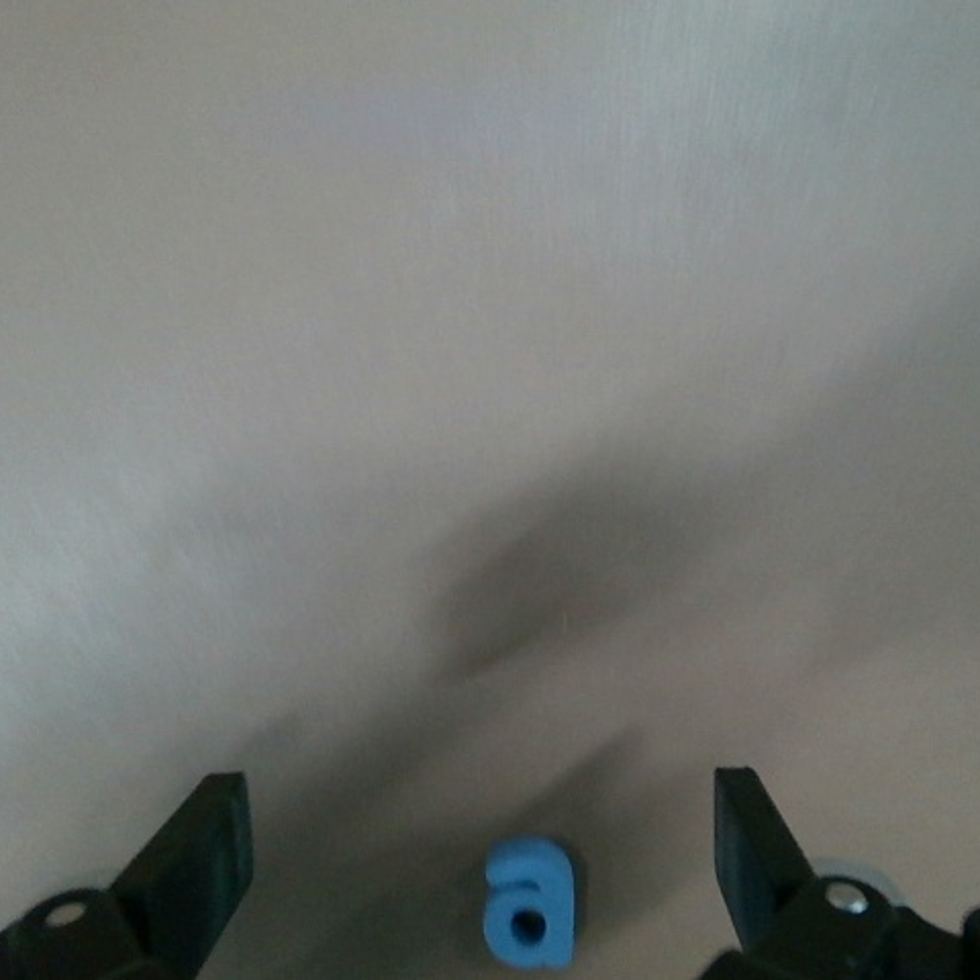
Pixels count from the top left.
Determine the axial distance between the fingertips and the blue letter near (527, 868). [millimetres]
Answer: 33
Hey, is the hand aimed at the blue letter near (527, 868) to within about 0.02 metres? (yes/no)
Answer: No
